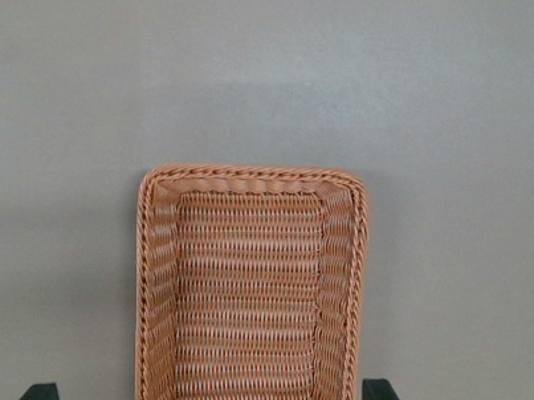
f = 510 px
Which way must you shift to be aligned with the basket at (249, 253): left or right?
A) right
B) left
A
How far is the basket at (249, 253) from me, looking through this camera?
A) 1.21 meters
B) 0.30 meters
C) 0.60 meters
C
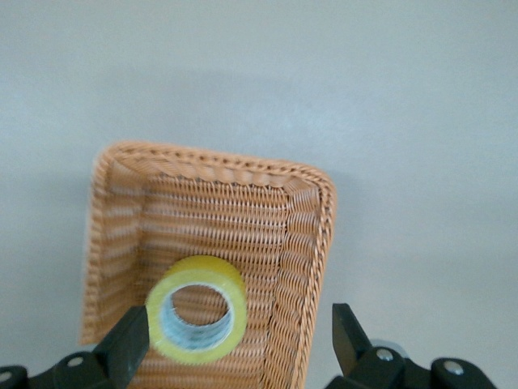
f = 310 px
Which way must you shift to be aligned with the tape at (189, 344): left or right?
A) left
B) right
A
How far is the tape at (189, 344) from me, looking through this camera?
A) 0.64 meters
B) 0.19 meters
C) 0.35 meters
D) 1.18 meters
C
